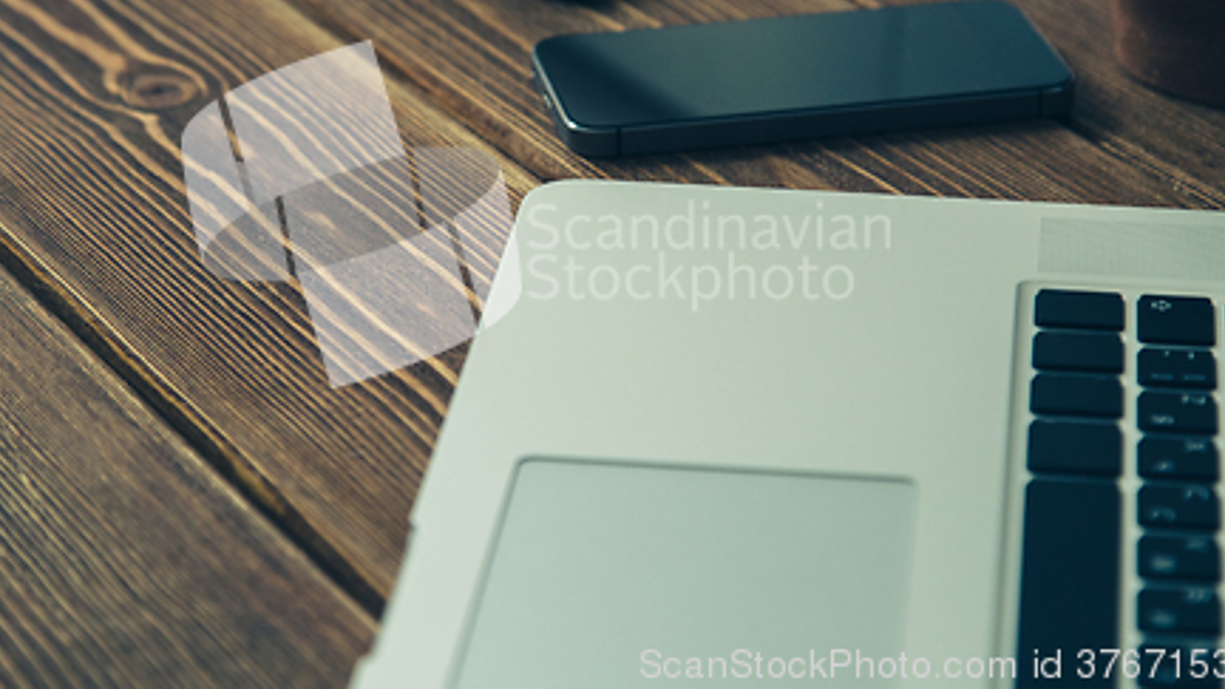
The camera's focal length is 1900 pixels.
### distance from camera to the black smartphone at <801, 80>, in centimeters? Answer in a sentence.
The distance from the camera to the black smartphone at <801, 80> is 43.3 cm.

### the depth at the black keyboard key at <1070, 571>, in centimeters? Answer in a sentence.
In this image, the depth of the black keyboard key at <1070, 571> is roughly 33.2 cm.

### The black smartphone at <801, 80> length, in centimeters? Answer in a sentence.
From one end to the other, the black smartphone at <801, 80> is roughly 11.8 cm.

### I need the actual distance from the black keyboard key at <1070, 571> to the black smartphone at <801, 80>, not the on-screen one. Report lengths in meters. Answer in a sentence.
The straight-line distance between the black keyboard key at <1070, 571> and the black smartphone at <801, 80> is 0.142 m.

